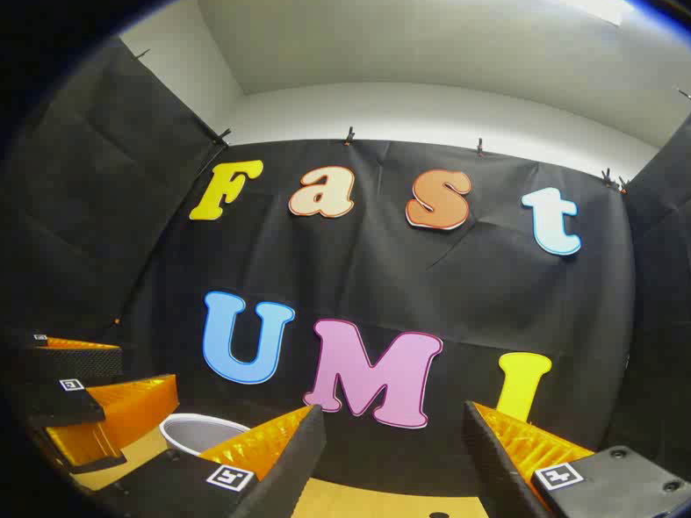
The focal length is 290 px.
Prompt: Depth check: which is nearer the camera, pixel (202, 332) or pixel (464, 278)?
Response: Pixel (464, 278).

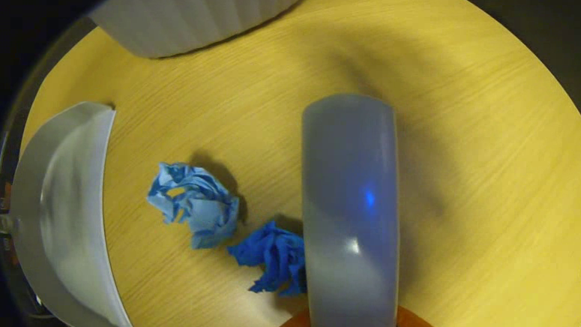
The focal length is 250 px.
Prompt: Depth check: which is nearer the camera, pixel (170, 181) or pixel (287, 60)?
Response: Pixel (170, 181).

